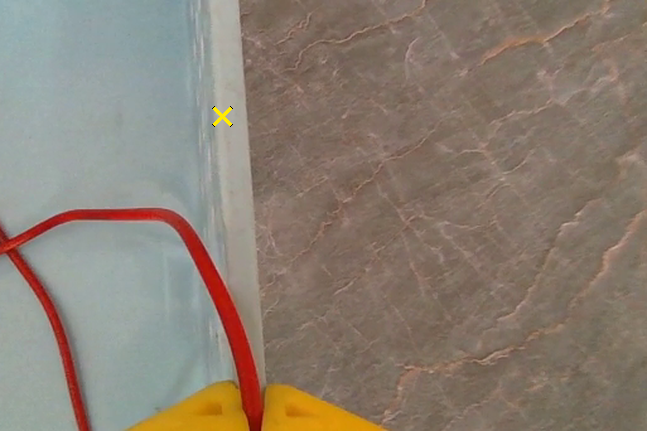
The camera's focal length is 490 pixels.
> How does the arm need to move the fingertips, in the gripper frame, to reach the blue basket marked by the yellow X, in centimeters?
Left 0.8 cm, then up 4.8 cm, then forward 3.5 cm.
